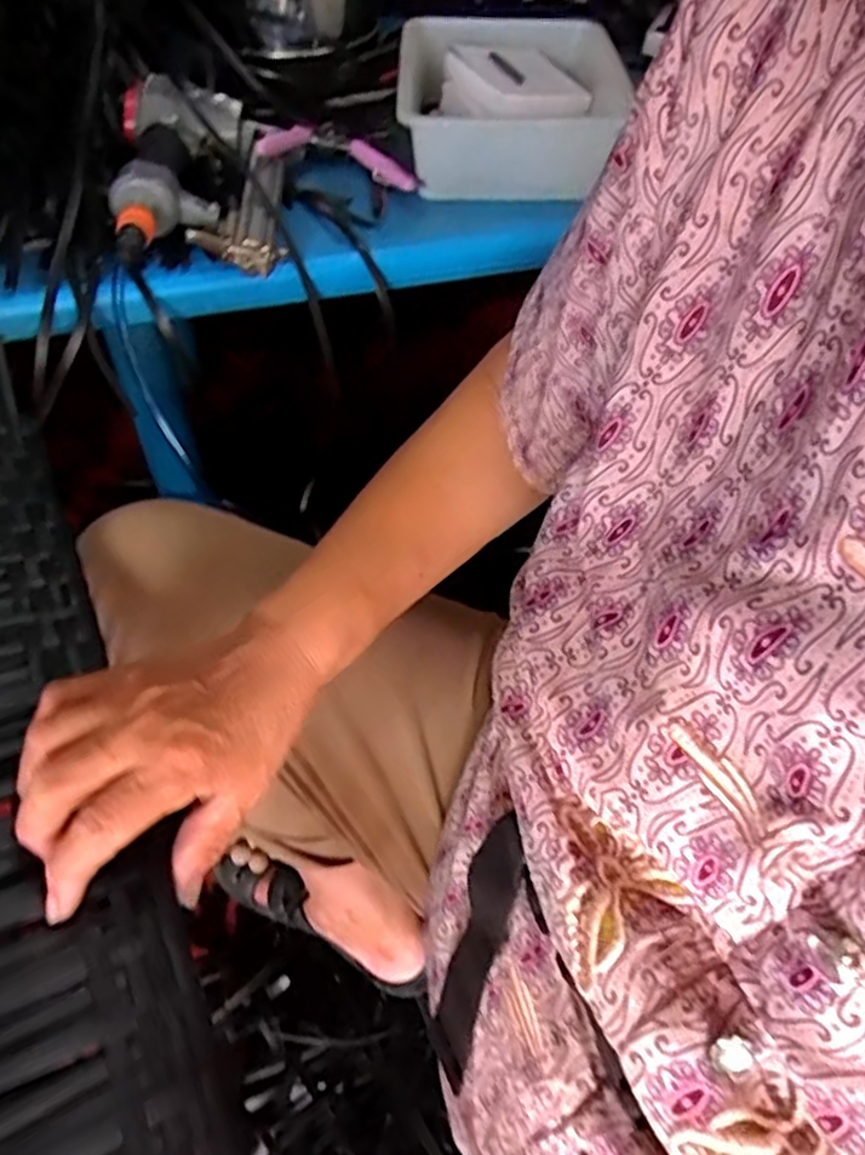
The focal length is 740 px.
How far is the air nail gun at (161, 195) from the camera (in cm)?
64.0
